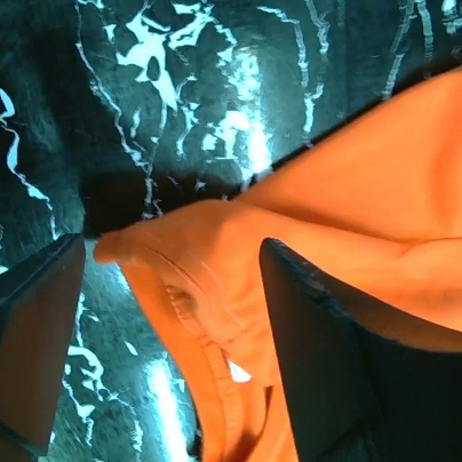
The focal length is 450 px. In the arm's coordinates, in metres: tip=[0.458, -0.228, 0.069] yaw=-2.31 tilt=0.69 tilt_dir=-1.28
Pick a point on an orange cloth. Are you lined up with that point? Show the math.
Orange cloth: pixel (416, 205)
Spot straight below the gripper: (149, 227)
Gap right in the image: about 0.168 m
Gap up in the image: about -0.017 m (as if seen from straight overhead; perspective puts the point's pixel above the landing spot)
Image right, in the arm's axes = (cos(yaw), sin(yaw)) = (cos(-2.31), sin(-2.31)) = (-0.674, -0.739)
Image up, in the arm's axes = (-sin(yaw), cos(yaw)) = (0.739, -0.674)
Move = gap right * image right + gap up * image up = 0.168 * (-0.674, -0.739) + (-0.017) * (0.739, -0.674) = (-0.126, -0.113) m
Goal = tip + move = (0.458, -0.228) + (-0.126, -0.113) = (0.332, -0.341) m
Distance to move = sqrt((-0.126)^2 + (-0.113)^2) = 0.169 m
Lined up (within 0.02 m)? 0.169 >= 0.02, so no
